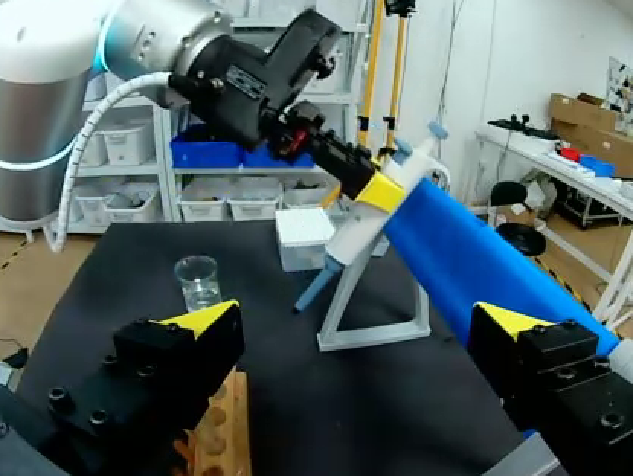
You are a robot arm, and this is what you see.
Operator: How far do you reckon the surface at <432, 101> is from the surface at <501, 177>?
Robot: 0.98 m
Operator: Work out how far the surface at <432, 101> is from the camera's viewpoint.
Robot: 2.26 m
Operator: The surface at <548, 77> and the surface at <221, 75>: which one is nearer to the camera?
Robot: the surface at <221, 75>
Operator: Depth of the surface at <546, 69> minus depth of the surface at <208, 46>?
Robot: 2.01 m
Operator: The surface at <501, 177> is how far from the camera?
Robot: 2.54 m
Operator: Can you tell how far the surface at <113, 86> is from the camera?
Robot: 1.49 m
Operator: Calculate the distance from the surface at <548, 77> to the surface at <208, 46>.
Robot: 3.40 m
